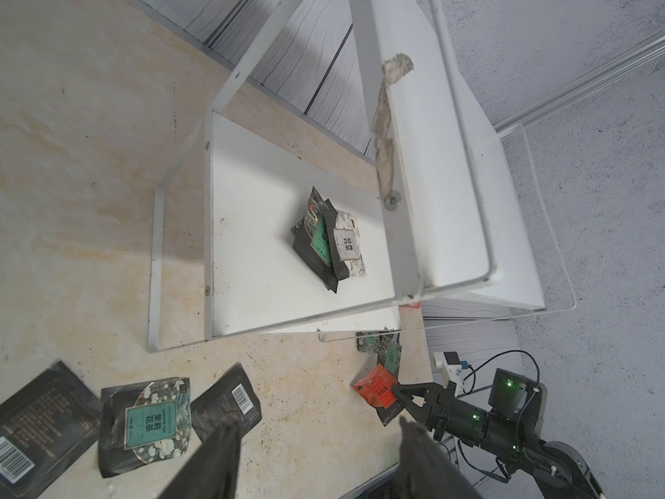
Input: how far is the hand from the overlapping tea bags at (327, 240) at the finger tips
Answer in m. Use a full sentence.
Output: Right now, the overlapping tea bags at (327, 240) is 0.240 m from the gripper tips.
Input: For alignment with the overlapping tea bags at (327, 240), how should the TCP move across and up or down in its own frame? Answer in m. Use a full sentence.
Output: Aligning the claw with the overlapping tea bags at (327, 240) in the tool frame takes 0.020 m to the right and 0.030 m down.
